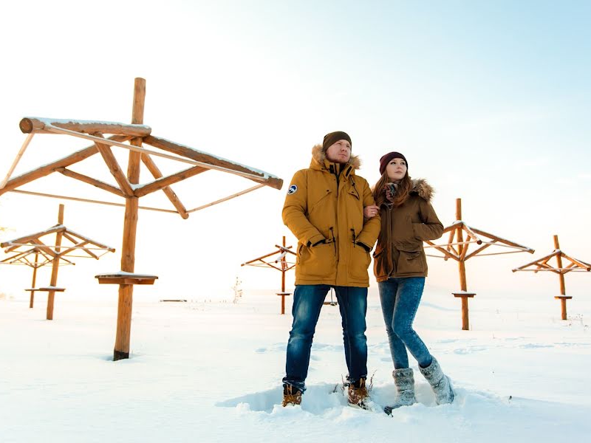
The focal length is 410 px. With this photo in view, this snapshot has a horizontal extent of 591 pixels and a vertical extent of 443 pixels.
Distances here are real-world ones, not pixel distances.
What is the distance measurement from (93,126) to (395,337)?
3.44m

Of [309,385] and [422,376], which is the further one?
[422,376]

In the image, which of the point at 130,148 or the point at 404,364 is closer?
the point at 404,364

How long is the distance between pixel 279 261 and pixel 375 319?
13.2 ft

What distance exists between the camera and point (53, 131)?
3.58m

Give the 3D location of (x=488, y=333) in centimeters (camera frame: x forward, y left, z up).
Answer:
(865, -411, -238)

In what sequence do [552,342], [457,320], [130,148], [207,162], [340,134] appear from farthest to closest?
1. [457,320]
2. [552,342]
3. [207,162]
4. [130,148]
5. [340,134]

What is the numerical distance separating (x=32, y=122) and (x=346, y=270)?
290 centimetres

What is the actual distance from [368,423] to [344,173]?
1.63 m

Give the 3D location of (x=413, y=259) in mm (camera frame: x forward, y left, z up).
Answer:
(2840, -821, -265)

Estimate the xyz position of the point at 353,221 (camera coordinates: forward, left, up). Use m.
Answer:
(2.83, -0.40, 0.00)

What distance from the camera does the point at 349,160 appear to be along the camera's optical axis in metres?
3.04

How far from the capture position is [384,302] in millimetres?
2997

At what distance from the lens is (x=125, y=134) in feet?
14.9

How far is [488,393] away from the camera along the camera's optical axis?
287 cm

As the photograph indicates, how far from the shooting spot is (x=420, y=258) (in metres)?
2.88

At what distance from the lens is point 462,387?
3101 mm

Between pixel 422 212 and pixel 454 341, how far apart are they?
5048 millimetres

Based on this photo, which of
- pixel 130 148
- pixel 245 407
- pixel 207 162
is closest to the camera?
pixel 245 407

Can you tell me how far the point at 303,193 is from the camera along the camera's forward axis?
288 centimetres

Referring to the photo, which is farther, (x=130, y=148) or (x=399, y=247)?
(x=130, y=148)

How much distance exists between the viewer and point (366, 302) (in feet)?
9.45

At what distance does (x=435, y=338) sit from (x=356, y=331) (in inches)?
221
